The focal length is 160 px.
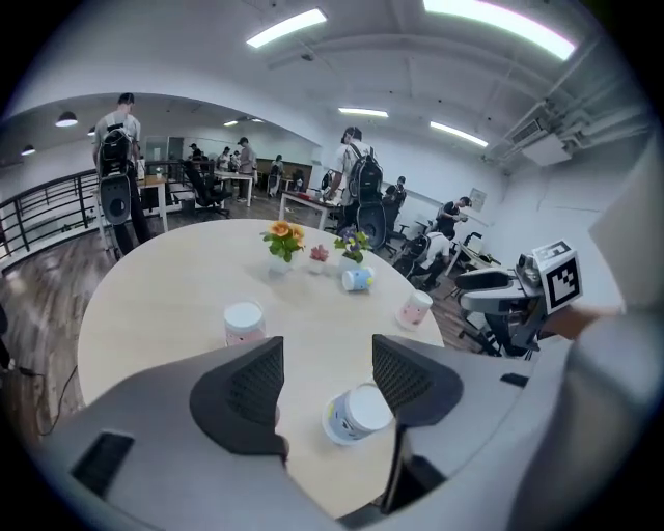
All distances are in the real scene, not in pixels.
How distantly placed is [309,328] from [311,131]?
5610 mm

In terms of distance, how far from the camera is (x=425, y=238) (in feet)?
6.146

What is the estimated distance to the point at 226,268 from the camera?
38.1 centimetres

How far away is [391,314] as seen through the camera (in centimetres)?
39.2

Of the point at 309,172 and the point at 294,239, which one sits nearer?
the point at 294,239

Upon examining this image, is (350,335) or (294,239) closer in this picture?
(350,335)

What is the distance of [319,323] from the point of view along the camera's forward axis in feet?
1.037

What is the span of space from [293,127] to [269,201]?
2237 millimetres

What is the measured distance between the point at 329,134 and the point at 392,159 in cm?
230.6

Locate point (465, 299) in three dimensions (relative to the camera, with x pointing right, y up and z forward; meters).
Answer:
(0.197, -0.053, 0.183)

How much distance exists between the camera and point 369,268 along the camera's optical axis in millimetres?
445

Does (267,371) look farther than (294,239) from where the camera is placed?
No

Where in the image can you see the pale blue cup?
(359,413)

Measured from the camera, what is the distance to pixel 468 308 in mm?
180

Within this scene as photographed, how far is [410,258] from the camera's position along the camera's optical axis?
6.528ft

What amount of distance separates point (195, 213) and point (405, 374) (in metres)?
3.422

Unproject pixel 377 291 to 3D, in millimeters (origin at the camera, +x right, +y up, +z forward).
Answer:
(148, -92, 474)

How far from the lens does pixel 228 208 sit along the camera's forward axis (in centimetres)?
294.7
